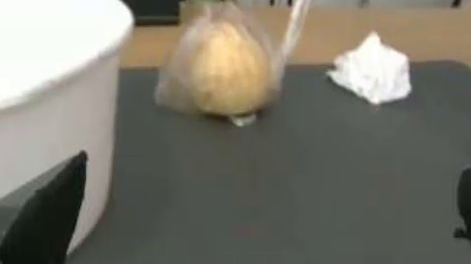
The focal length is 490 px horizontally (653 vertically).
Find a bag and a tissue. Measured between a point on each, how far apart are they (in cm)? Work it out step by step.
Bag: at (224, 68), depth ≈ 42.3 cm
Tissue: at (372, 70), depth ≈ 49.0 cm
Offset across the image ≈ 14.7 cm
Depth offset = 49.0 - 42.3 = 6.7 cm
Straight-line distance = √(offset across the image² + depth offset²) = √(14.7² + 6.7²) = 16.2 cm
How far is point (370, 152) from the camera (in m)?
0.40
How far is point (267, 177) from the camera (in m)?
0.36
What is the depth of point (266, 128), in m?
0.43
